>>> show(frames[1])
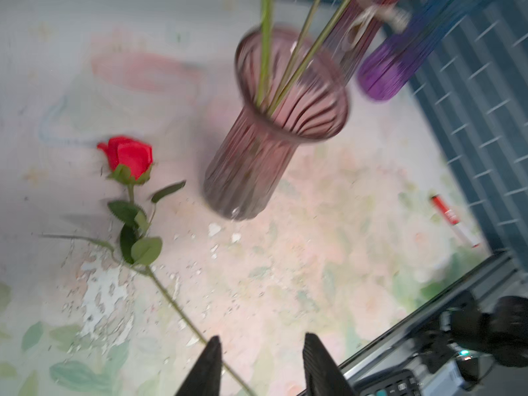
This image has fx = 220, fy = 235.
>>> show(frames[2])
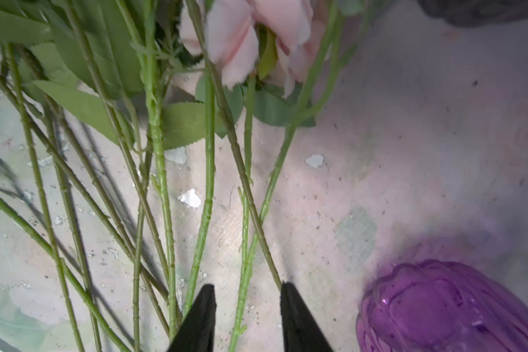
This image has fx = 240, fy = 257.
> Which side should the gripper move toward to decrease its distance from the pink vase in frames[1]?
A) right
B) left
B
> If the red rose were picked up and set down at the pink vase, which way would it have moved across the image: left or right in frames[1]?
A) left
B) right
B
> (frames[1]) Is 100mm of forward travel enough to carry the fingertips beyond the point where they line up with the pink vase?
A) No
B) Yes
A
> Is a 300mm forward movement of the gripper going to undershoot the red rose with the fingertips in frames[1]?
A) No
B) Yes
A
